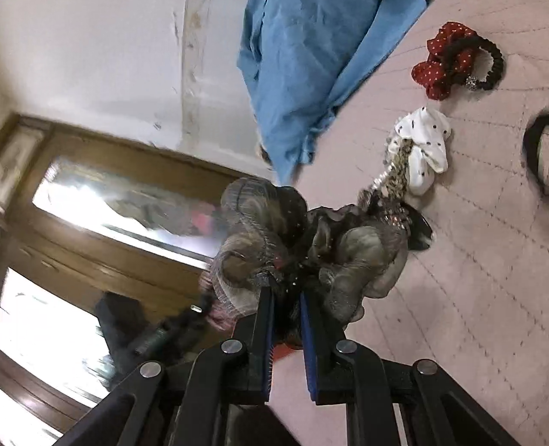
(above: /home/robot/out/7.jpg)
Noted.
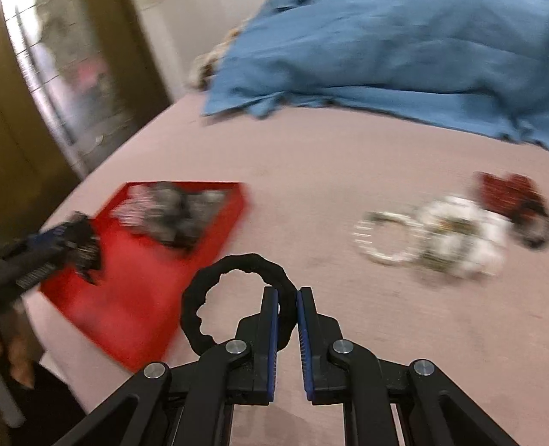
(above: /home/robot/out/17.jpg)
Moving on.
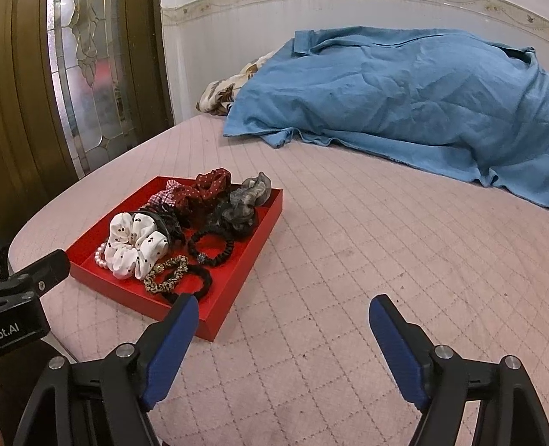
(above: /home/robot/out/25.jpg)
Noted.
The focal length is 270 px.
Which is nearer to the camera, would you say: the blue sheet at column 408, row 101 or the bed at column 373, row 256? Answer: bed
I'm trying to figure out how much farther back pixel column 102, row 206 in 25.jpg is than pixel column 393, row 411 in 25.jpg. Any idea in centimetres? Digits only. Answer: 28.6
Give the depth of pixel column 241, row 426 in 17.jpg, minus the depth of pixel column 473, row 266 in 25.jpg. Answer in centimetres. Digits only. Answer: -12.9
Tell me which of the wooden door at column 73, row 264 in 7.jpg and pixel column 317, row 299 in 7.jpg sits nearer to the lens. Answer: pixel column 317, row 299 in 7.jpg
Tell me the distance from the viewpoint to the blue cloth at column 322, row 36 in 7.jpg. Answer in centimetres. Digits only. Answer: 43.4
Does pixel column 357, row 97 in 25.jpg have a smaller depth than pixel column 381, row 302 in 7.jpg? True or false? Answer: false
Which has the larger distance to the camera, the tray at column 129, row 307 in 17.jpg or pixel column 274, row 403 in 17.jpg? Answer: tray at column 129, row 307 in 17.jpg
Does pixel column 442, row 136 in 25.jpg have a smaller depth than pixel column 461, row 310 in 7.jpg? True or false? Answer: false
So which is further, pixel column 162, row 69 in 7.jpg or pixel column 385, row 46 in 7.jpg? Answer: pixel column 162, row 69 in 7.jpg
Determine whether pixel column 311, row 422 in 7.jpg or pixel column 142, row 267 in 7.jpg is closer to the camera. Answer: pixel column 311, row 422 in 7.jpg
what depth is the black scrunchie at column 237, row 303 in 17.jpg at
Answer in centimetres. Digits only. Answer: 23.7
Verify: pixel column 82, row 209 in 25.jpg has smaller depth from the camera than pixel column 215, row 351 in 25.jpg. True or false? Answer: false
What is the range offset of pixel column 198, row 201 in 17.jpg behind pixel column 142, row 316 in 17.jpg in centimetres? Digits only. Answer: 4.7
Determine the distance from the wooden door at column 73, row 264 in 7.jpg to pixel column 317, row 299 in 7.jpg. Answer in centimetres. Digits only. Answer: 145.2
